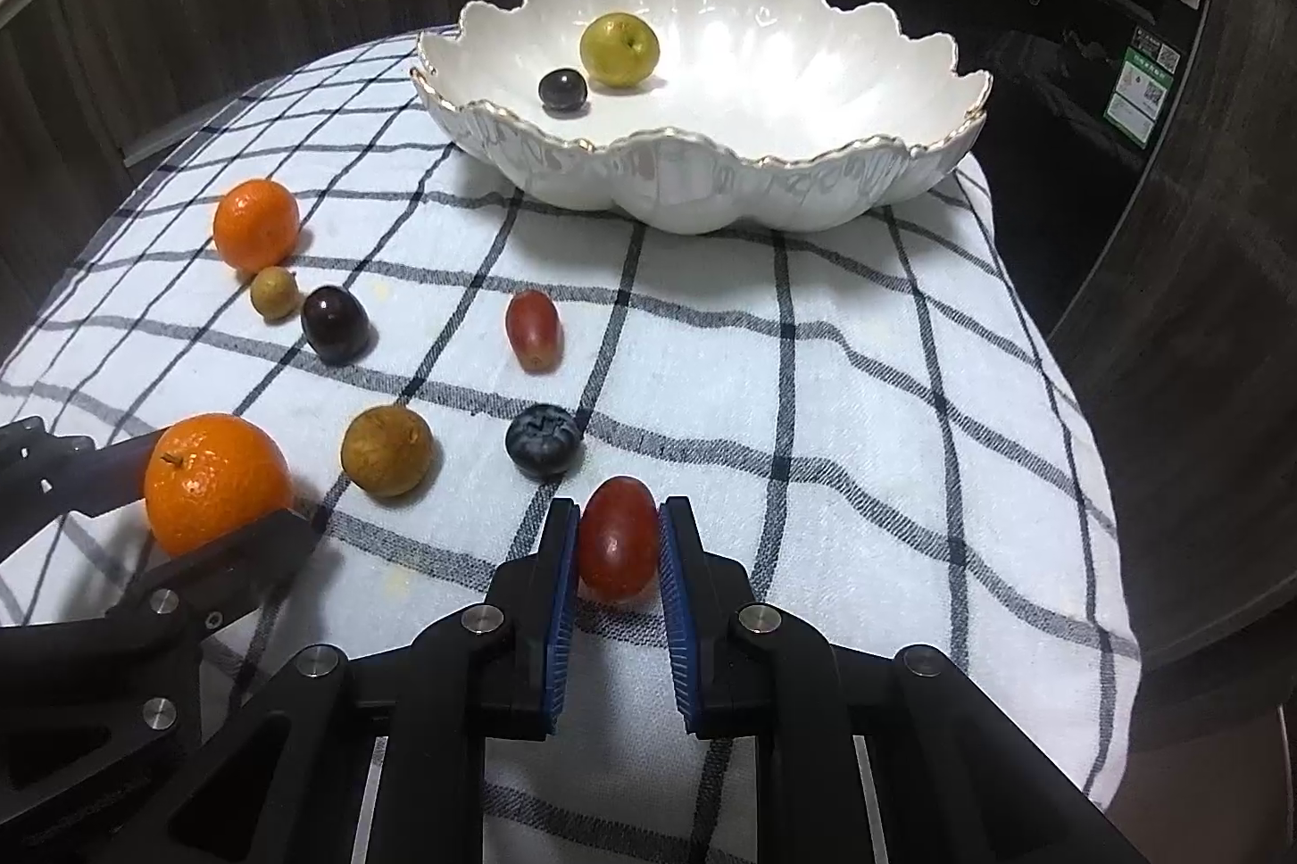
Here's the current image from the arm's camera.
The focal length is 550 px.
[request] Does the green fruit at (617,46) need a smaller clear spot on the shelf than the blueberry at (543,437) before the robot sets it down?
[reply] No.
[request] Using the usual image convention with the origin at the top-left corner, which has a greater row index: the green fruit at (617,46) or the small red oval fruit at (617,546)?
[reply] The small red oval fruit.
